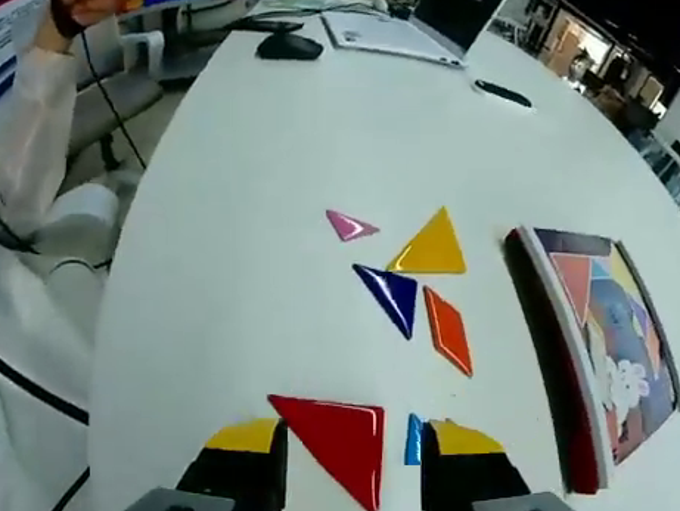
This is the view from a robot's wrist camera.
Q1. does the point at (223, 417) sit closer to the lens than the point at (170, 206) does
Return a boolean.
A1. True

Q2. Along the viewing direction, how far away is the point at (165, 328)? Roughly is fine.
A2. 15cm

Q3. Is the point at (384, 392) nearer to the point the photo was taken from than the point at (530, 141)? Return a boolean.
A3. True

